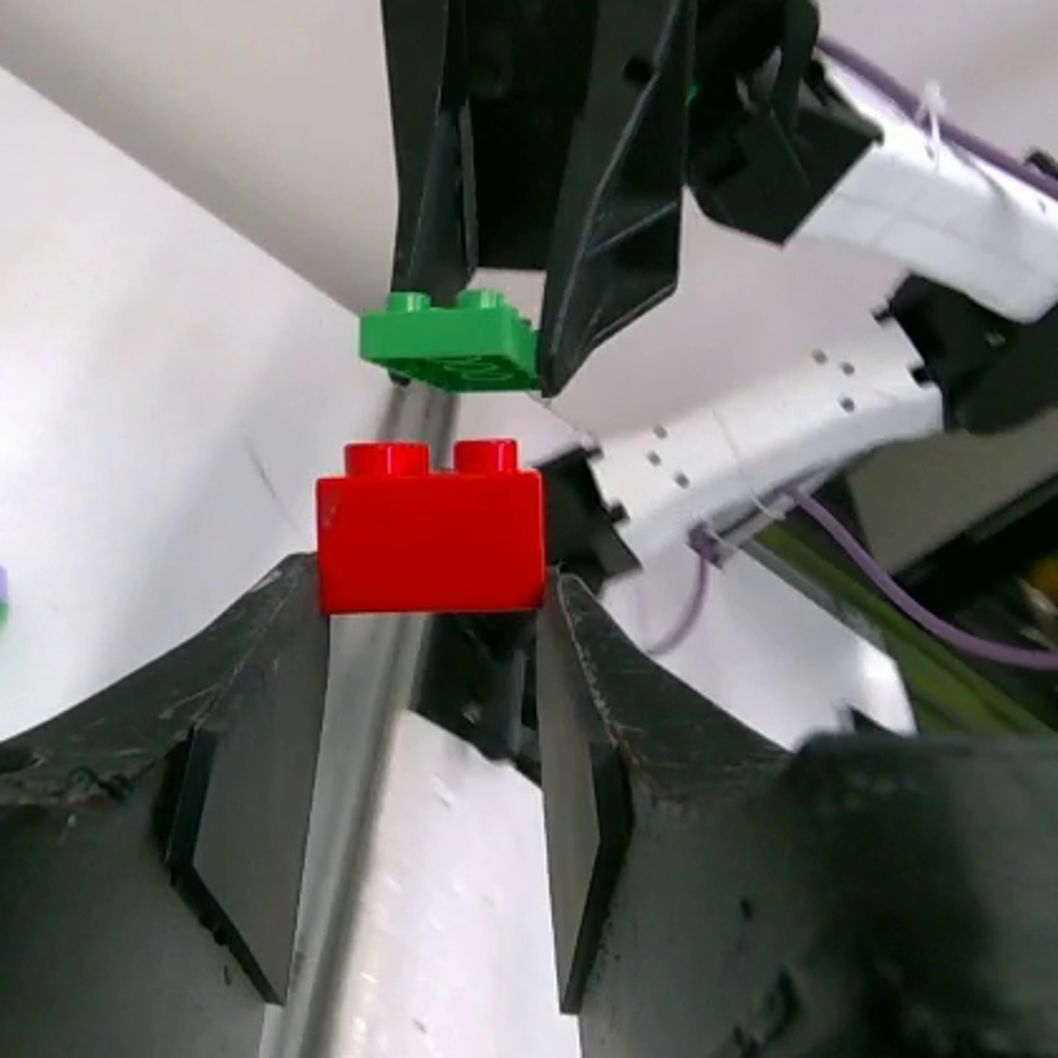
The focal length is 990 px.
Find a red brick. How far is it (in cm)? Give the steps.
Location: (434, 530)
Opposite edges: (319, 530), (545, 525)
Apparent span = sqrt((545 - 319)**2 + (530 - 525)**2) = 226 px
Real span ~ 3.1 cm
Distance = focal length * real span / apparent span = 990 * 3.1 / 226 = 13.6 cm
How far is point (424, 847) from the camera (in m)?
0.543
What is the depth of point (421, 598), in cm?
13.4
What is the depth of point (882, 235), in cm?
42.7
